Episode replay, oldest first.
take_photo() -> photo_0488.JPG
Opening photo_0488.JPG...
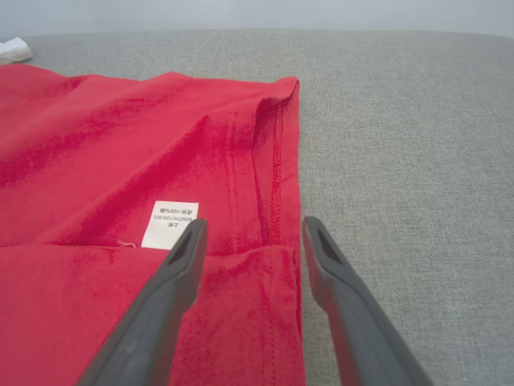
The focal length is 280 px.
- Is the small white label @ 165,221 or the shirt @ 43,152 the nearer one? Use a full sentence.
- Of the small white label @ 165,221 and the shirt @ 43,152, the camera is closer to the small white label.
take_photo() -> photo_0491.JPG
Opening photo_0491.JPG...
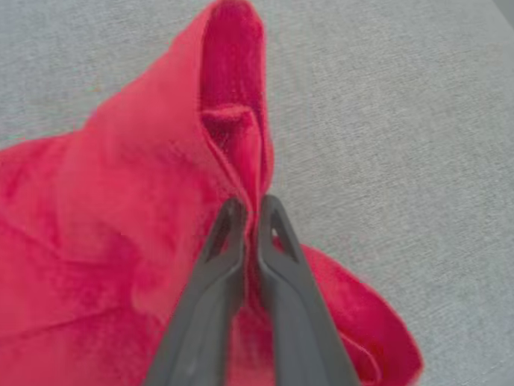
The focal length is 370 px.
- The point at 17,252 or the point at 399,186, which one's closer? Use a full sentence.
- In this photo, of the point at 399,186 and the point at 17,252, the one closer to the camera is the point at 17,252.
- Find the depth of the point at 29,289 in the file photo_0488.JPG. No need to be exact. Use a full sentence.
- The camera sees the point at 29,289 in the file photo_0488.JPG at a depth of 14cm.
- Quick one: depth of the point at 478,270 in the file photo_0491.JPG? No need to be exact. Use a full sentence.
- The depth at the point at 478,270 in the file photo_0491.JPG is 18cm.
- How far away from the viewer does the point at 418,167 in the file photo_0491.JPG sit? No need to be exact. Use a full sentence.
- Looking through the camera, the point at 418,167 in the file photo_0491.JPG is about 19cm away.
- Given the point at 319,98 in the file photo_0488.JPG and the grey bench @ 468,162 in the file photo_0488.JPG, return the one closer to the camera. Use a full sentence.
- Comparing how far the point at 319,98 in the file photo_0488.JPG and the grey bench @ 468,162 in the file photo_0488.JPG are from the camera, the nearer is the grey bench @ 468,162 in the file photo_0488.JPG.
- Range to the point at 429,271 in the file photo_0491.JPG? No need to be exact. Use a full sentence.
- Judging by eye, the point at 429,271 in the file photo_0491.JPG is 18cm from the camera.
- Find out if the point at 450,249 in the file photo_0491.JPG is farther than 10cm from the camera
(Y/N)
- Y
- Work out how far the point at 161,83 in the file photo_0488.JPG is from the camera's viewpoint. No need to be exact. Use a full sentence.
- The camera's distance to the point at 161,83 in the file photo_0488.JPG comes out to 22cm.
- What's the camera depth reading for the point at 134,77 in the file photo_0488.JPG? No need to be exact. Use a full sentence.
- The point at 134,77 in the file photo_0488.JPG sits 24cm from the camera.
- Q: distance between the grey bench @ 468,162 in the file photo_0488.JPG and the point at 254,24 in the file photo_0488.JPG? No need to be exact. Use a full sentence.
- The direct distance between the grey bench @ 468,162 in the file photo_0488.JPG and the point at 254,24 in the file photo_0488.JPG works out to 38cm.
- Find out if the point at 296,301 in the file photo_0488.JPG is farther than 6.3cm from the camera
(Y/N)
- Y
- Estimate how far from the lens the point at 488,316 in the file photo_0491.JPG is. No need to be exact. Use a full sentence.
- The camera is separated from the point at 488,316 in the file photo_0491.JPG by 17cm.
